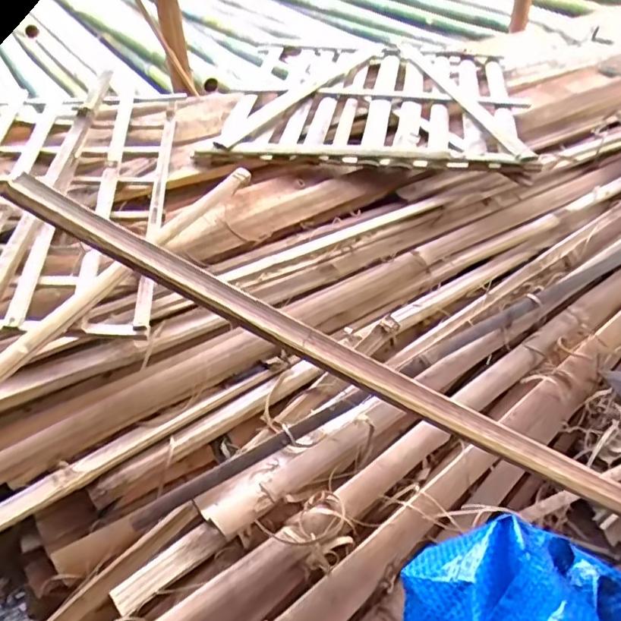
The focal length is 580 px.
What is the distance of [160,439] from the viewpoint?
1.913 ft

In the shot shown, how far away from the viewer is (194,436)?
596mm

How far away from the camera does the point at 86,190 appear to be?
80.2 cm

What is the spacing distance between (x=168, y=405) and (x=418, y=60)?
809 mm

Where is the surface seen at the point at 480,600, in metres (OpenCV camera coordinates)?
(0.090, 0.154, 0.309)

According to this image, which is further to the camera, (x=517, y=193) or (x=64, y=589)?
(x=517, y=193)

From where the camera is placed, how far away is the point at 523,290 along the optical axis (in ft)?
2.389

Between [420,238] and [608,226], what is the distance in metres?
0.277

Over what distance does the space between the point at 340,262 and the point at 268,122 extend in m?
0.329

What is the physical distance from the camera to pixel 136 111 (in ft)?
3.073

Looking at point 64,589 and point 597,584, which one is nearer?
point 597,584

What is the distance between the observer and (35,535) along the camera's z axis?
0.553 meters

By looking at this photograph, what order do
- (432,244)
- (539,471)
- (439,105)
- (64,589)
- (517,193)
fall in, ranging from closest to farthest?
(539,471), (64,589), (432,244), (517,193), (439,105)

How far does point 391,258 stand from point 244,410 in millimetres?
274

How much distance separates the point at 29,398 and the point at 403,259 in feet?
1.499

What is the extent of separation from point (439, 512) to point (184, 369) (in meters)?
0.300

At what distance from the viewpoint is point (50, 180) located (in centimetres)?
74.7

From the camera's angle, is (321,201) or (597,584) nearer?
(597,584)

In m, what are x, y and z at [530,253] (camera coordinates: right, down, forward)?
(0.305, -0.079, 0.804)

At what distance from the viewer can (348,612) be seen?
1.694ft

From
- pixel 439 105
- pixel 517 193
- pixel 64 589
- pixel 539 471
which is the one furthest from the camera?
pixel 439 105

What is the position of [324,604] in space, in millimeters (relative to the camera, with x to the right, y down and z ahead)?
(12, 259, 511)

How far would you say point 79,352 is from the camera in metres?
0.612
